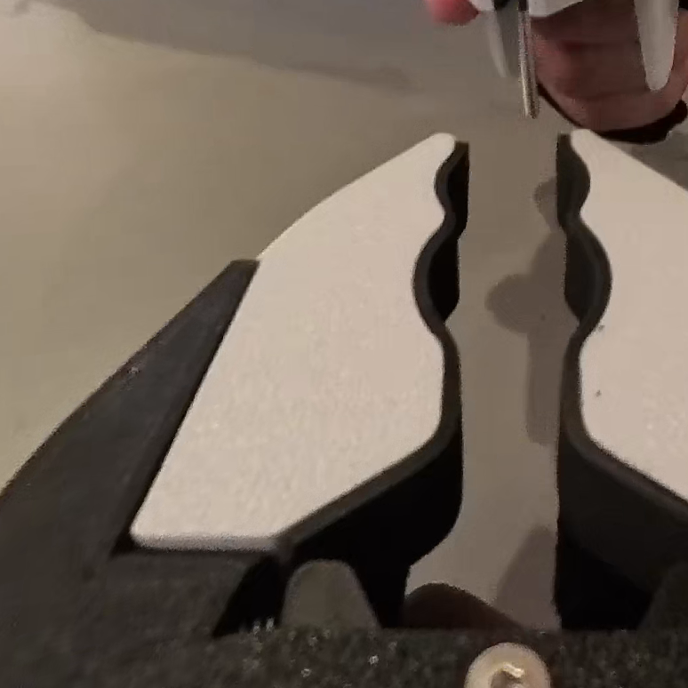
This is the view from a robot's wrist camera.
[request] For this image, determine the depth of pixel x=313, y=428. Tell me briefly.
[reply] Estimated at 0.078 meters.
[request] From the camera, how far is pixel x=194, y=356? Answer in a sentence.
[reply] It's 0.088 meters away.
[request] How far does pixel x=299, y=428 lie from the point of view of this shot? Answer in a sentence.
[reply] It's about 0.078 meters away.
